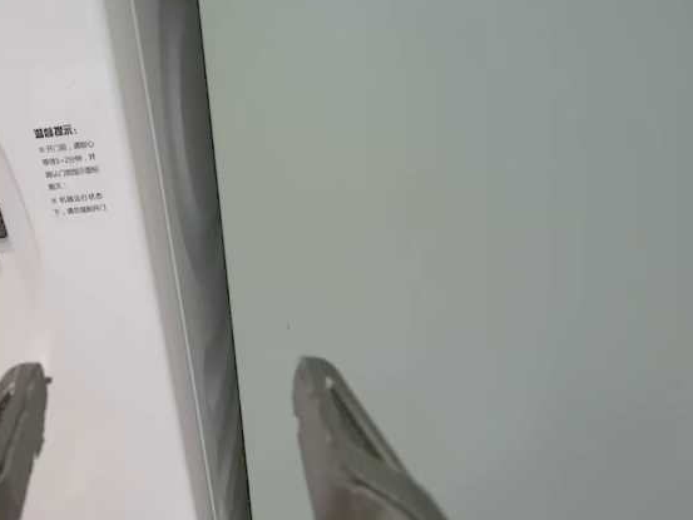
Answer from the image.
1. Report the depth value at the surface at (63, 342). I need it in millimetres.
337 mm
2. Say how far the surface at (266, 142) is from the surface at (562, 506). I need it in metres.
0.312 m
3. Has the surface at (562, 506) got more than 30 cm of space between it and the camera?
Yes
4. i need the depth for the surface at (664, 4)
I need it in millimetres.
303 mm
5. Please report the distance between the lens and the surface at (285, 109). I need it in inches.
11.7 in
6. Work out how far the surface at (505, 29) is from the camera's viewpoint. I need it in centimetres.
29.7 cm
